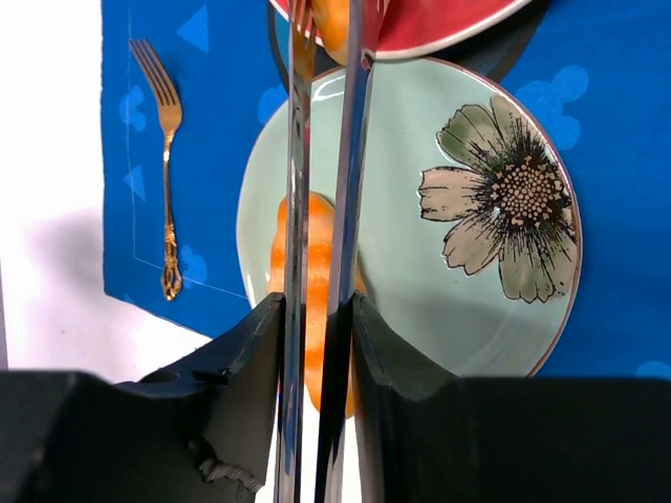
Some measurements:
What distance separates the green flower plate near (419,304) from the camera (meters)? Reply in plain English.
It's 0.229 metres away.

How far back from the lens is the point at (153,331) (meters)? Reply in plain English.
Looks like 0.376 metres.

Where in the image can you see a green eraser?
I don't see the green eraser anywhere in the frame.

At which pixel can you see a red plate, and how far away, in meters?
(452,20), 0.183 metres

